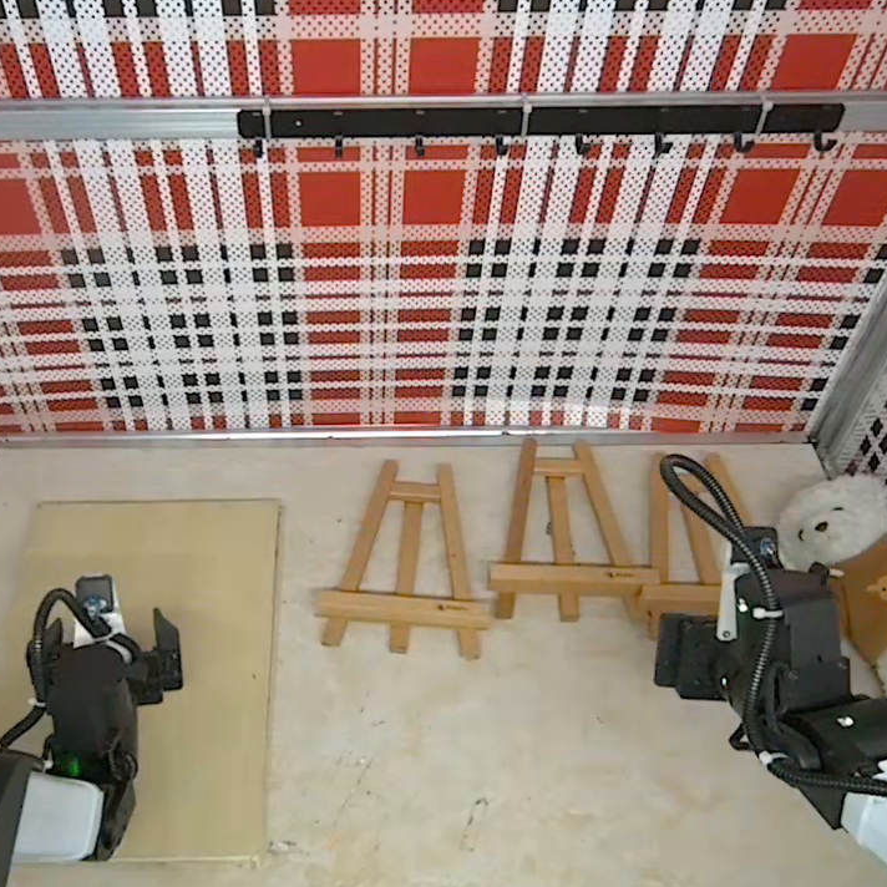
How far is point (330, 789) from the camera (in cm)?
92.8
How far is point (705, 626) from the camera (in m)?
0.75
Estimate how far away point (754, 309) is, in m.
1.13
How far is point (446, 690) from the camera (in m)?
1.00
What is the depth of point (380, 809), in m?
0.91
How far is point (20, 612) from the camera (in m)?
1.04
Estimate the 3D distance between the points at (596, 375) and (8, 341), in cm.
76.9
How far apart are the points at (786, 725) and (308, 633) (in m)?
0.55
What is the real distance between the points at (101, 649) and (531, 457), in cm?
64.1
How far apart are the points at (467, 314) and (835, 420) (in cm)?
51.7
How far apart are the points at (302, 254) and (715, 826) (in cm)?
76.3
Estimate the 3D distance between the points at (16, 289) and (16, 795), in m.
0.76
